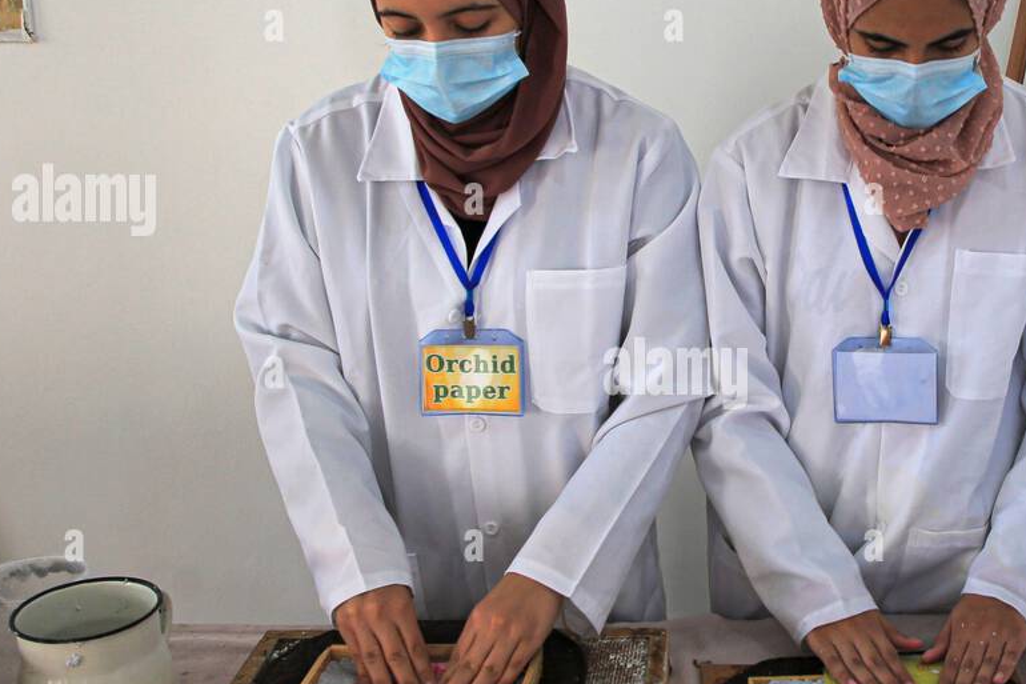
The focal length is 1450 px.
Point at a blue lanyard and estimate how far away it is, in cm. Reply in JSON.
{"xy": [876, 270], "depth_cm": 144.3}
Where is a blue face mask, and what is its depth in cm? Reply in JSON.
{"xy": [916, 87], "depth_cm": 134.8}
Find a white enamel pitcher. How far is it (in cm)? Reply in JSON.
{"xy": [96, 671], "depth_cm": 115.3}
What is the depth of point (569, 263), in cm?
145.1
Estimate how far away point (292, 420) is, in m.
1.411
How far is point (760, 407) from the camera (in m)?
1.449
